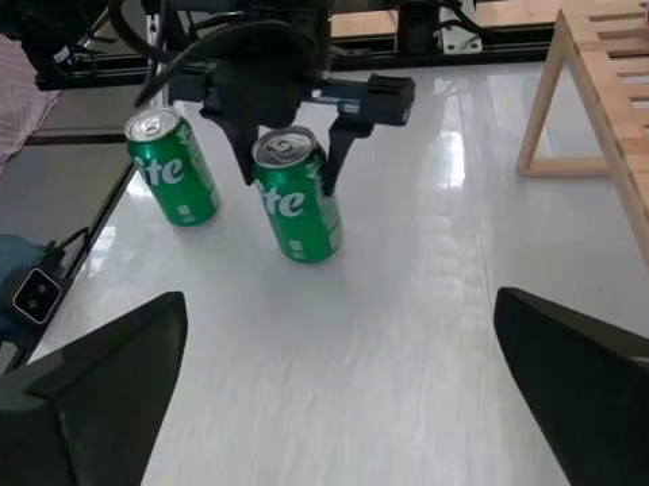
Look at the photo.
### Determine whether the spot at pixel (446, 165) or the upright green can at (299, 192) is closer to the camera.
the upright green can at (299, 192)

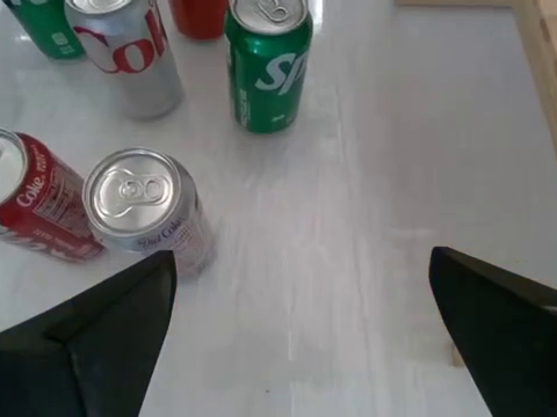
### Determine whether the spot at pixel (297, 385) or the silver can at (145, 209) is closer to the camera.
the silver can at (145, 209)

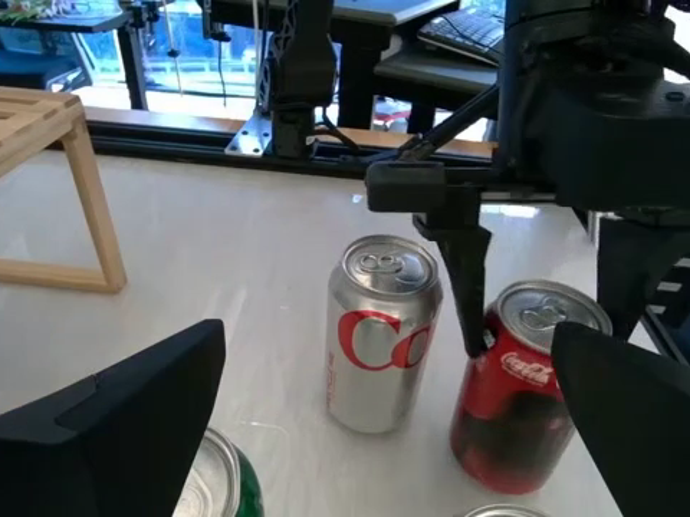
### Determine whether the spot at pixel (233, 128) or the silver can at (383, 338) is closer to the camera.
the silver can at (383, 338)

